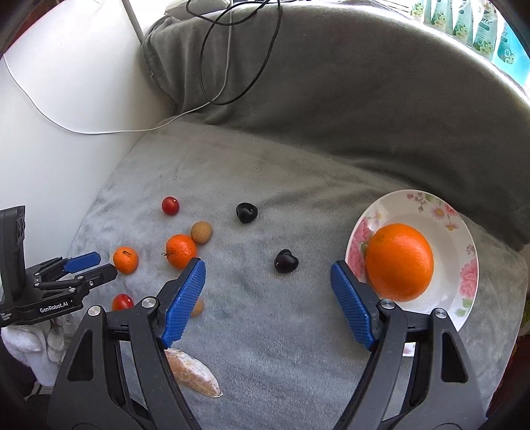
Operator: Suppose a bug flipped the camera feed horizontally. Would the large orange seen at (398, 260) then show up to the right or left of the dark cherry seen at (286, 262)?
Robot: Left.
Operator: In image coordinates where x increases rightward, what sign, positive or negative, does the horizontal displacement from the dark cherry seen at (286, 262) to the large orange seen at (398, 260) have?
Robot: Positive.
